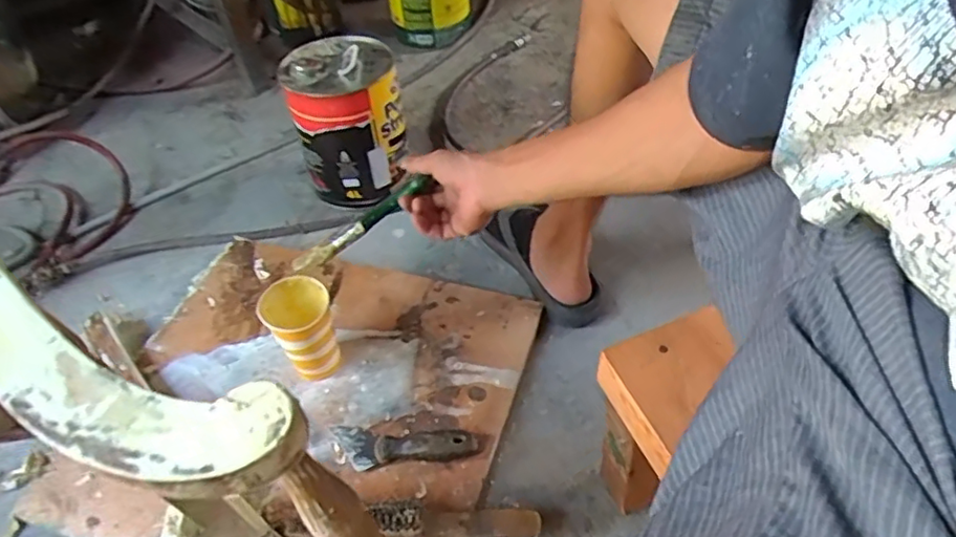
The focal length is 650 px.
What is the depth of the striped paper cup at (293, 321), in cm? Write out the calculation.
Edge pixels: (274, 282), (337, 369)
True size ≈ 12.5 cm
Apparent size = √((337 − 274)² + (369 − 282)²) = 107 px
Depth = focal length × true size ÷ apparent size = 650 × 12.5 ÷ 107 = 75.9 cm
